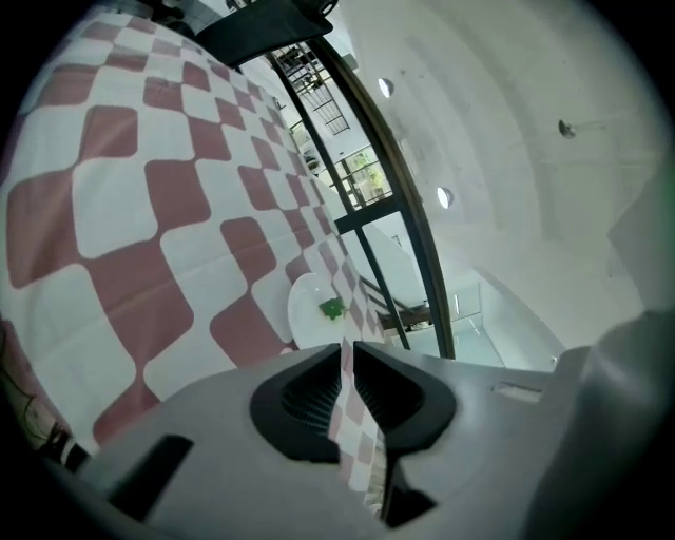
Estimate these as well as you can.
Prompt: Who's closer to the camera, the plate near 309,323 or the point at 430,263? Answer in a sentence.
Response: The plate near 309,323 is closest.

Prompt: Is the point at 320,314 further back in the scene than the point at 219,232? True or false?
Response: true

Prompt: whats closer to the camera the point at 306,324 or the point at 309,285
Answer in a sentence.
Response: The closer one is the point at 306,324.

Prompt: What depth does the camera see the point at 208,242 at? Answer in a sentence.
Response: The point at 208,242 sits about 0.145m away.

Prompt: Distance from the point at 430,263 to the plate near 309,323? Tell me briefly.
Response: Approximately 0.536m.

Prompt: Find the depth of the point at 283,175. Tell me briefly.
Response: Looks like 0.326m.

